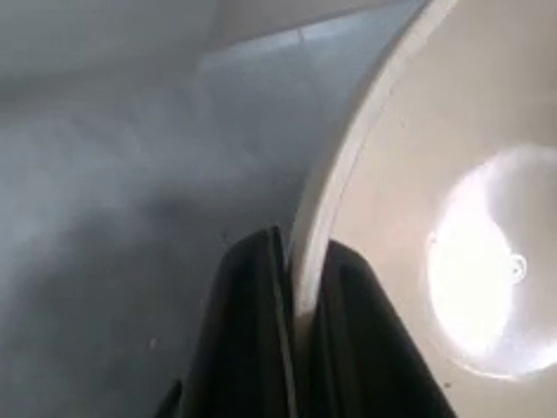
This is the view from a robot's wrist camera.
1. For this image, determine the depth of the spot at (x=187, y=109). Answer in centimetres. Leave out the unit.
70.5
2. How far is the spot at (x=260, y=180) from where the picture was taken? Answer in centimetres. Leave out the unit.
72.0
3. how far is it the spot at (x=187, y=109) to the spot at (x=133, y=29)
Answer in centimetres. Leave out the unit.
20.8
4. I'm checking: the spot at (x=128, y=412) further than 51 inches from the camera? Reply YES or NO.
NO
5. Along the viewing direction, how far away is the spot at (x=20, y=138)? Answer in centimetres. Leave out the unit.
66.4
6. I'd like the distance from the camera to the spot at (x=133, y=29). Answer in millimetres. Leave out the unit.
499
